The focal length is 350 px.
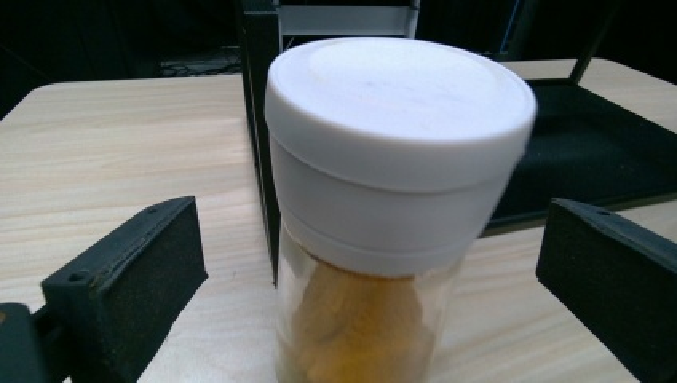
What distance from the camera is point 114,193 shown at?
9.68 inches

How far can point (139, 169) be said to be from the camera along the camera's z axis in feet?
0.885

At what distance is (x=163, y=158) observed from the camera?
28.4 cm

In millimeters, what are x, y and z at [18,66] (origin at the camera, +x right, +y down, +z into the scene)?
(-1080, -424, 1162)

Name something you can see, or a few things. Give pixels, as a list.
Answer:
- white lid (399, 160)

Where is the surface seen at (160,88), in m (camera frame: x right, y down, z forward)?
(-0.199, -0.115, 0.384)

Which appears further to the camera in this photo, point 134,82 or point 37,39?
point 37,39

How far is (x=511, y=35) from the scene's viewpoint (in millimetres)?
2188

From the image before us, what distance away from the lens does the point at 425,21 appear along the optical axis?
2.211m

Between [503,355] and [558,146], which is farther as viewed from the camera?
[558,146]

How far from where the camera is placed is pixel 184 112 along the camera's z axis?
0.347 m

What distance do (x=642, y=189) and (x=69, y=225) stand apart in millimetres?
412

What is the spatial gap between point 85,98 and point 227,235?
0.257m

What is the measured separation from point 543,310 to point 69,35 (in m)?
1.601

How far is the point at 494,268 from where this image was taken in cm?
22.3

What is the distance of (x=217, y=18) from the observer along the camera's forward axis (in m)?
1.911

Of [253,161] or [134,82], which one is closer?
[253,161]

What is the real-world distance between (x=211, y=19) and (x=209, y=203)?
2.008m
